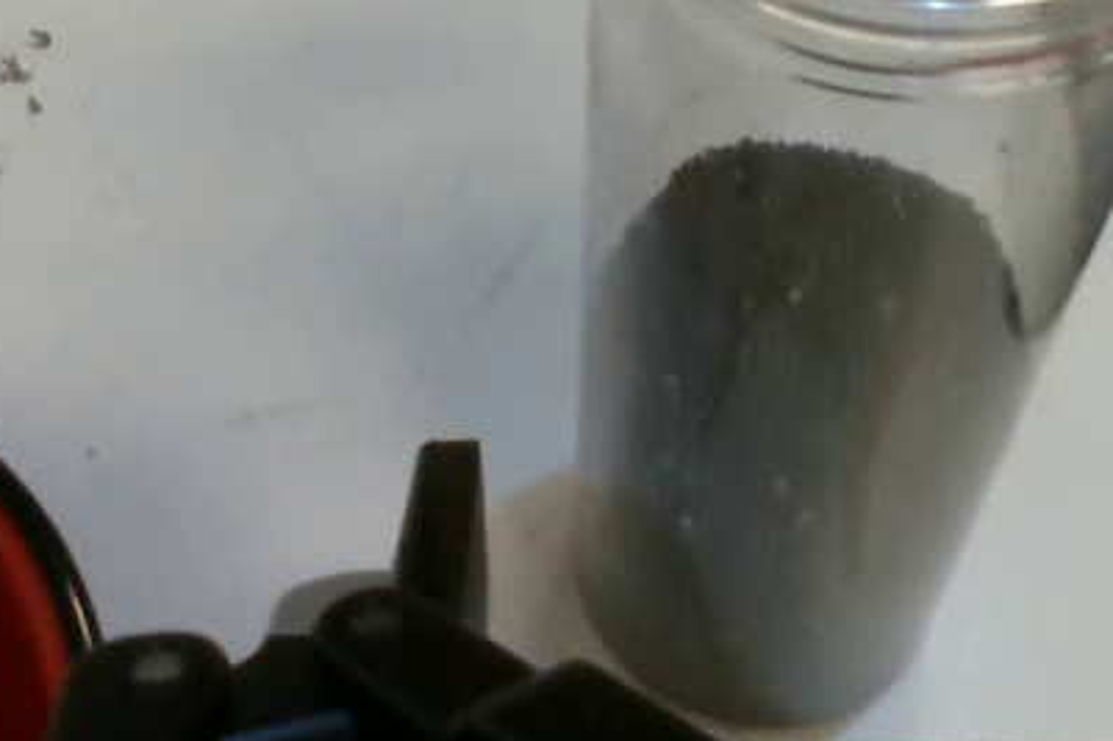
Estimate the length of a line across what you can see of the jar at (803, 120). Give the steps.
Actual size ≈ 5.9 cm
Edges: (589, 56), (1105, 210)
Size in the image = √((1105 - 589)² + (210 - 56)²) = 538 px
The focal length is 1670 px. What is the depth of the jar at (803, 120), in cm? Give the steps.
Depth = focal length · actual size / size in the image = 1670 · 5.9 / 538 = 18.3 cm
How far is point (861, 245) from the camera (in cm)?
17.7
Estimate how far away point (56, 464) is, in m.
0.317
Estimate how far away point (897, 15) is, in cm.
15.0
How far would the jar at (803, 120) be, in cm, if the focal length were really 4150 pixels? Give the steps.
Depth = focal length · actual size / size in the image = 4150 · 5.9 / 538 = 45.5 cm
